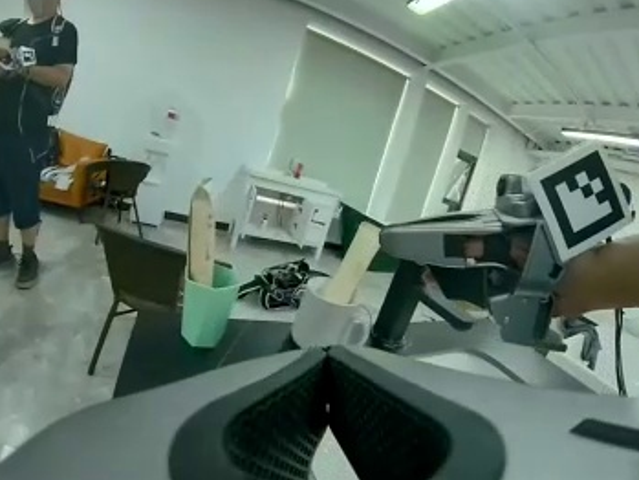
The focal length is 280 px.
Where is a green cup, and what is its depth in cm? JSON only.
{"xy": [207, 310], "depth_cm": 31.0}
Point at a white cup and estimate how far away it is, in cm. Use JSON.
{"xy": [321, 325], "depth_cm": 36.3}
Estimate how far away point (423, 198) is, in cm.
419.3
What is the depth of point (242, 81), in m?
2.79
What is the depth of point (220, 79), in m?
2.70
